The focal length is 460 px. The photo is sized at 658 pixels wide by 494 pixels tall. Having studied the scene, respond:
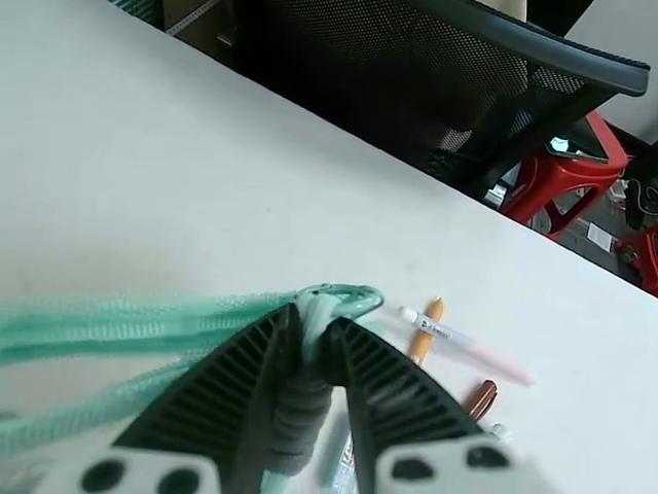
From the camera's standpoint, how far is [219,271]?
14.25 inches

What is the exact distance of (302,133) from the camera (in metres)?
0.463

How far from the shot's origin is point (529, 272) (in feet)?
1.576

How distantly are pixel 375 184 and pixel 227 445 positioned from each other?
0.393 m

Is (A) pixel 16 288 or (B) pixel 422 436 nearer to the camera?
(B) pixel 422 436

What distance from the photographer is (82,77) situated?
0.408 meters

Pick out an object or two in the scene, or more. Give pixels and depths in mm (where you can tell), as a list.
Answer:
- red stool [560,170]
- black mesh chair [433,71]
- orange pencil [421,349]: 382 mm

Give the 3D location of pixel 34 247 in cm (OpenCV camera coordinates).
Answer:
(-21.4, 0.0, 32.4)

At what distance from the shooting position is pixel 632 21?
1.627 meters

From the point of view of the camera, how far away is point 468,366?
1.316 ft

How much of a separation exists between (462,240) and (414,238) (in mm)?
54

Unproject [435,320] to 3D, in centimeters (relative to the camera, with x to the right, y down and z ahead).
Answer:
(8.2, 6.4, 40.6)

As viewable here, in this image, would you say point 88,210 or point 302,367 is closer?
point 302,367

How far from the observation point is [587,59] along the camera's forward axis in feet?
1.392

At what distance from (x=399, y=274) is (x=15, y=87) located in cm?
35.9

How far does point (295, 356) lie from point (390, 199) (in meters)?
0.341

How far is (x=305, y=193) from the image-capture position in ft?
1.403

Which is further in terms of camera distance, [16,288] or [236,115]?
[236,115]
